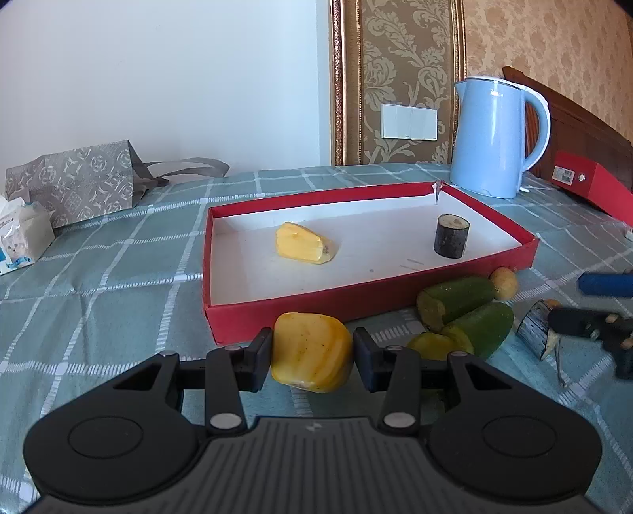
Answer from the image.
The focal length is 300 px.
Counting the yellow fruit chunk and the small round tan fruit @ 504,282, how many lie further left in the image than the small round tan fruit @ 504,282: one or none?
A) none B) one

B

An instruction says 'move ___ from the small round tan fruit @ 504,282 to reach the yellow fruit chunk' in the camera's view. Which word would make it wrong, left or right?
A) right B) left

A

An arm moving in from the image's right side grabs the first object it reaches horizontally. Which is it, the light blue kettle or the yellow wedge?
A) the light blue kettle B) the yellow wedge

A

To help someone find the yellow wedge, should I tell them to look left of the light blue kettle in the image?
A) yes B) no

A

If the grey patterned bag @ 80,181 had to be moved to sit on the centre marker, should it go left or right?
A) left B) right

B

